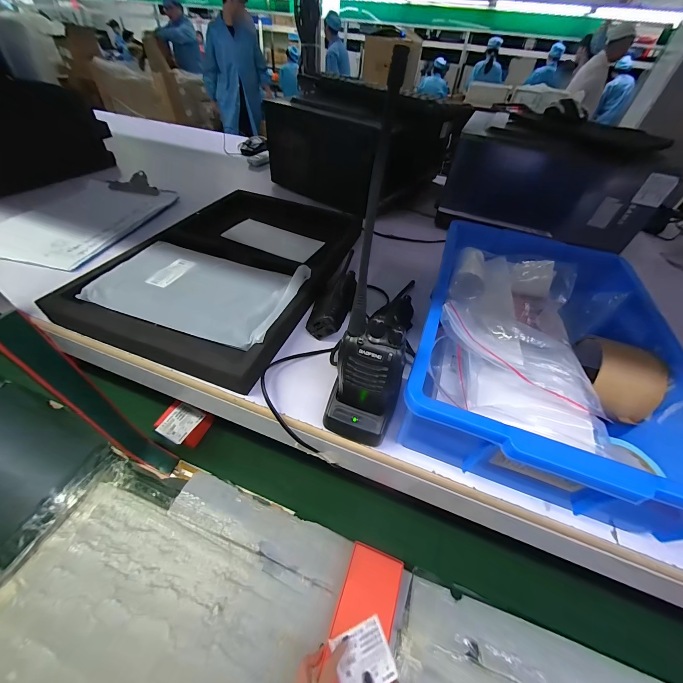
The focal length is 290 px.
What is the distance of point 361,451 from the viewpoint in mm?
294

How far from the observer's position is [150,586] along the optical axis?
51.6 centimetres

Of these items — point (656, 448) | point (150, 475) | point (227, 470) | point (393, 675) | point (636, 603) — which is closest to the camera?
point (656, 448)

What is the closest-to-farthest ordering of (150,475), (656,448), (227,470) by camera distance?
(656,448)
(150,475)
(227,470)

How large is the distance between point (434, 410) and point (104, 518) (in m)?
0.72

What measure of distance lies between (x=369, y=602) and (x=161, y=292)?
1.905ft

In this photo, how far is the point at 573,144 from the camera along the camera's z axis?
1.934ft

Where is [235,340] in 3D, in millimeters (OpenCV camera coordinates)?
(-124, -1, 340)

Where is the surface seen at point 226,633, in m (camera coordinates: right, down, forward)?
(-0.192, 0.489, 0.487)

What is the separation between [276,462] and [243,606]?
1.084 ft

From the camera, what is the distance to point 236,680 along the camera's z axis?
45.2cm

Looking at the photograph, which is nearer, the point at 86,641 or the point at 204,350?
the point at 204,350

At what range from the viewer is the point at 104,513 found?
0.59m

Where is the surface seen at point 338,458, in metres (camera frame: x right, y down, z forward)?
(-0.003, 0.134, 0.335)

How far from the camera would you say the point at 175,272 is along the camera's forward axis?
0.42m

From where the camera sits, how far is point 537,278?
0.38 metres

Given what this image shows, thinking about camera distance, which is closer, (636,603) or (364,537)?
(636,603)

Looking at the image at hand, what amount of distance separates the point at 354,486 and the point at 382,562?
12.43 inches

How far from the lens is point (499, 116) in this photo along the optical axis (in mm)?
638

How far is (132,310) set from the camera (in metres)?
0.38

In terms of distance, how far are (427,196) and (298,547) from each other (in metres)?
0.91

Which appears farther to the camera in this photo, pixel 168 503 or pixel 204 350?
pixel 168 503

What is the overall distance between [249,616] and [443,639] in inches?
13.24
